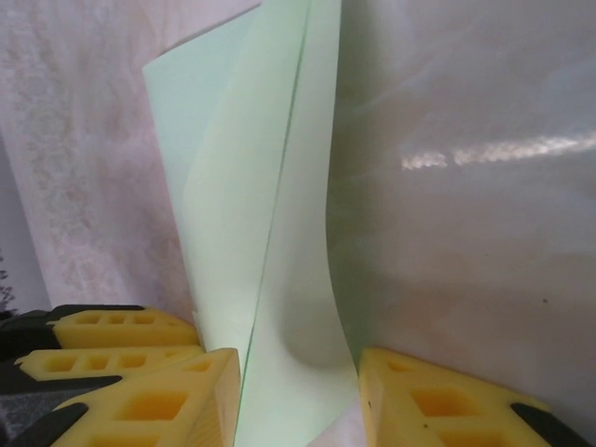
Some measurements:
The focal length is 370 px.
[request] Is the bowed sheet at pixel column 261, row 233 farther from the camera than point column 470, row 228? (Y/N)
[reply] Y
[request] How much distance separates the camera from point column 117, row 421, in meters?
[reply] Somewhere near 0.059 m.
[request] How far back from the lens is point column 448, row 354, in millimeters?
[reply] 77 mm or so.
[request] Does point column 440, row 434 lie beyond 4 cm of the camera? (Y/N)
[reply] Y
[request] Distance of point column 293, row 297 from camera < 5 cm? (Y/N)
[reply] N
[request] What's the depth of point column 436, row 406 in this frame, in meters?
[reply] Estimated at 0.071 m.
